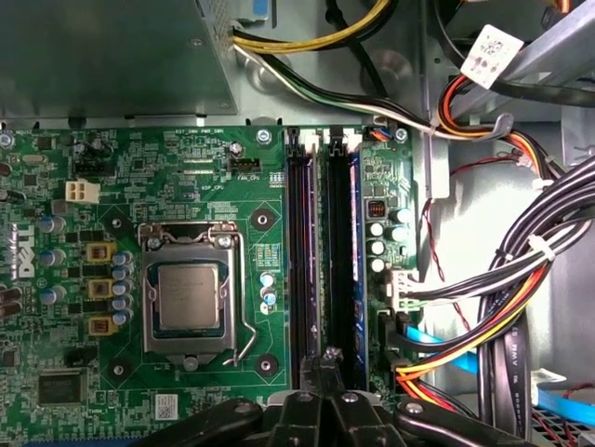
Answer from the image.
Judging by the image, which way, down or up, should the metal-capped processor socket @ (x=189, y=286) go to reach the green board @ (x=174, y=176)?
Up.

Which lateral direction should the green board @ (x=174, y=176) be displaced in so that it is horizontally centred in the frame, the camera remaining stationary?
Right.

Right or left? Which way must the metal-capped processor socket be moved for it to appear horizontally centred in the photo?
Right.

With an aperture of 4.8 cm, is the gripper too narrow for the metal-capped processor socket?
No.

